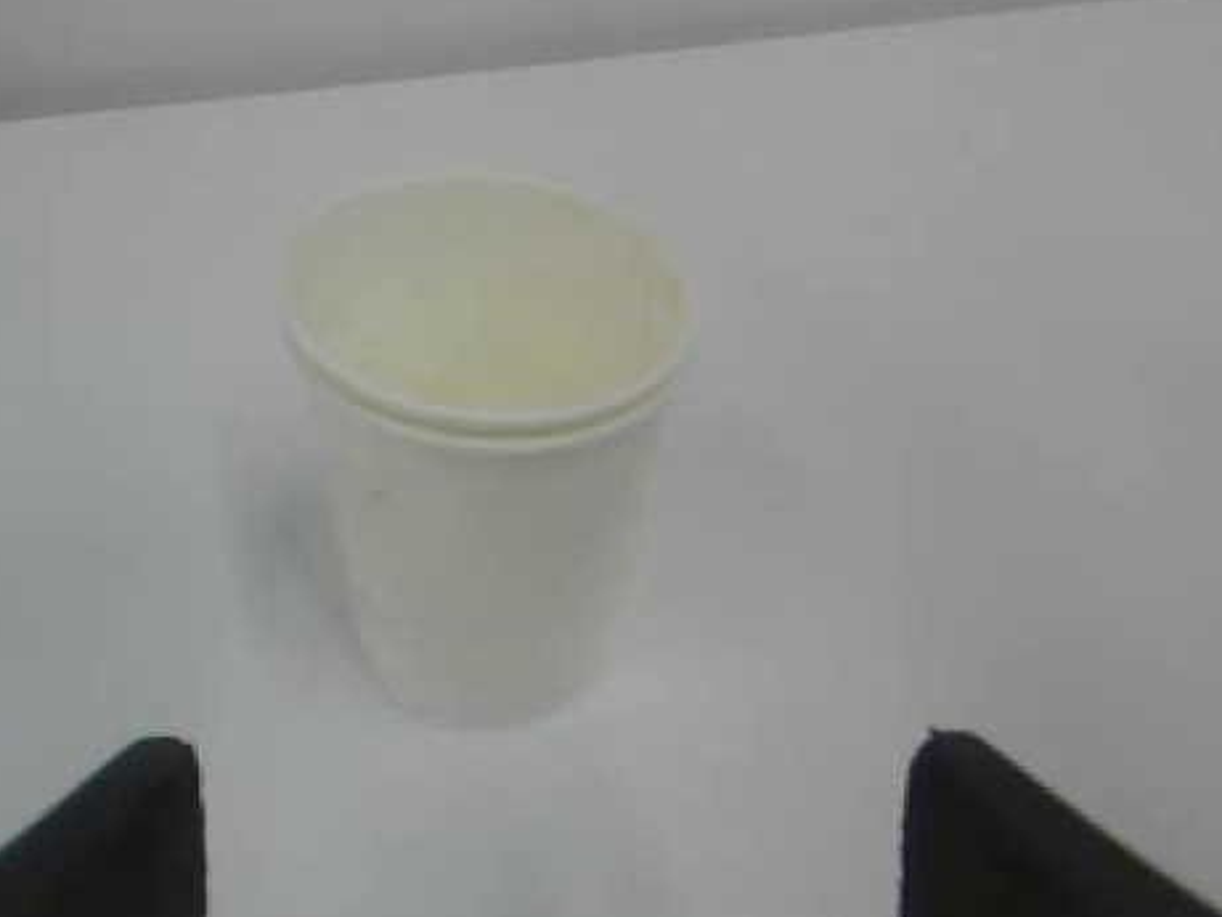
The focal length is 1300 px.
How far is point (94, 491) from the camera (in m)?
0.30
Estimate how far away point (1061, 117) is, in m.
0.45
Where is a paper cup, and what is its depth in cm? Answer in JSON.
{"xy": [486, 465], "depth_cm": 19.2}
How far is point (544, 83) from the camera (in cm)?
45.9
